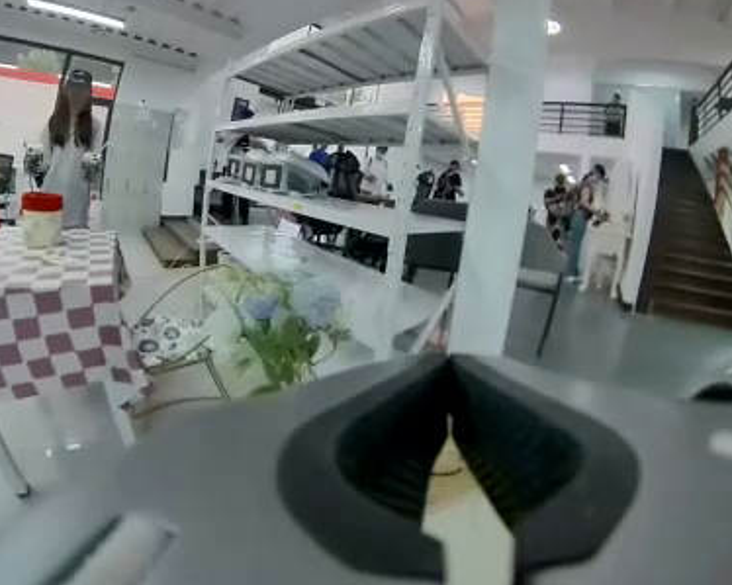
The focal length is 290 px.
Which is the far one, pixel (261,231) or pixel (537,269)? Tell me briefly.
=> Pixel (261,231).
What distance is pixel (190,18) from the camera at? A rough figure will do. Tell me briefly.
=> That's 2.3 meters.
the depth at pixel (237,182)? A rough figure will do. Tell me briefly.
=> Maybe 2.0 meters.
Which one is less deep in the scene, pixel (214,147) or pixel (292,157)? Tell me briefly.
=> Going with pixel (292,157).
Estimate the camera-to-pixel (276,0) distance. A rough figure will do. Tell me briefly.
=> That's 2.1 meters.
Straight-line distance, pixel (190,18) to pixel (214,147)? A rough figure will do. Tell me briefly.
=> It's about 2.0 meters.
